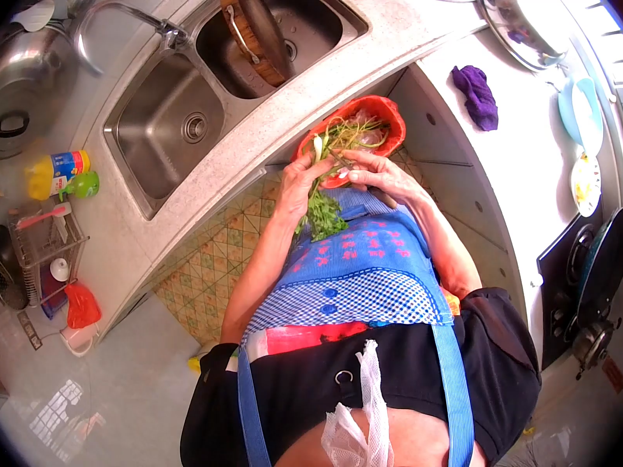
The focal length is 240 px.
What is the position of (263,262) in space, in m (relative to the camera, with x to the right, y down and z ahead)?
(-0.074, 0.044, 0.358)

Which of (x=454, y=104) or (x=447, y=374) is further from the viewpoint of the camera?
(x=454, y=104)

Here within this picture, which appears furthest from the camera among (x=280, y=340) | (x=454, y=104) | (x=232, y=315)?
(x=454, y=104)

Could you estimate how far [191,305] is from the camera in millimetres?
1685

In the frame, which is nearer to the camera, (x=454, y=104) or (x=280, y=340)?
(x=280, y=340)

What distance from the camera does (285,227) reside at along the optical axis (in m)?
0.363

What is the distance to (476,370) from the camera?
0.483ft

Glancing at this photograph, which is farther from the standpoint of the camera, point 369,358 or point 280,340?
point 280,340

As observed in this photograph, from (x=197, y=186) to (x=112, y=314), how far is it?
819 mm

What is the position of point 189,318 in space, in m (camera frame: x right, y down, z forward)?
(-1.036, 0.725, 1.750)

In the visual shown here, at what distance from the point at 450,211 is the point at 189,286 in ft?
5.956

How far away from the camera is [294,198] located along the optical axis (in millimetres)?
353

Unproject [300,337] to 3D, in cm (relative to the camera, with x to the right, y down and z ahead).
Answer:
(-1.1, 10.2, 22.1)

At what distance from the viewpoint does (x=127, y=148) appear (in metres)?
0.640

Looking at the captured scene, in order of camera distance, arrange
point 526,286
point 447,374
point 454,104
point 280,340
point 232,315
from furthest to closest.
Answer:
point 526,286, point 454,104, point 232,315, point 280,340, point 447,374

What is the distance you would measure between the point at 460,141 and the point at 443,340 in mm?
513

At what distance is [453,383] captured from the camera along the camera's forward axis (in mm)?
142

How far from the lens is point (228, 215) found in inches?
53.38

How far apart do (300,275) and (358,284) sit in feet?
0.278

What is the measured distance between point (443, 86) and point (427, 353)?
20.65 inches

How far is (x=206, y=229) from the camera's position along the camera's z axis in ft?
4.571

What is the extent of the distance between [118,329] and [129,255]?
1445mm

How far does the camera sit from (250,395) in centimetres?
17.6
